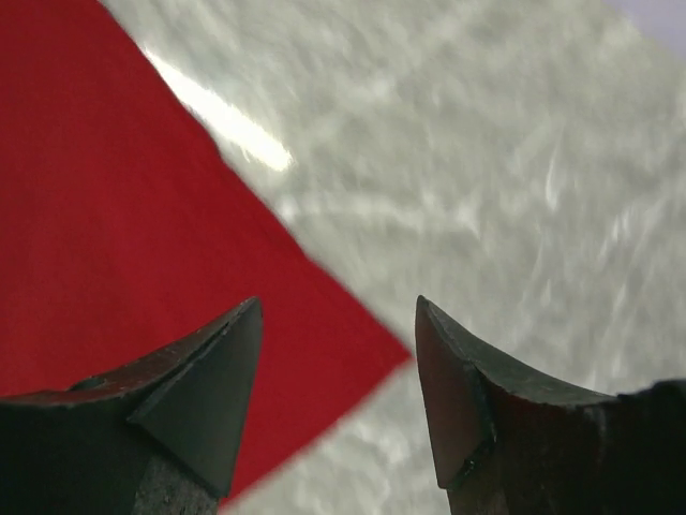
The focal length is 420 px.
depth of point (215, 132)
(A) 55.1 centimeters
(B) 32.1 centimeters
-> B
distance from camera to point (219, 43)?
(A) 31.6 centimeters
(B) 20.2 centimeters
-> A
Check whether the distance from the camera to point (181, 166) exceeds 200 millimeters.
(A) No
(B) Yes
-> B
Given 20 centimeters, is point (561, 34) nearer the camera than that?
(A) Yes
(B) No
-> B
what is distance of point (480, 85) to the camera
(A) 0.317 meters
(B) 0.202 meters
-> A
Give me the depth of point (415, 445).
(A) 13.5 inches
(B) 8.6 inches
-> A
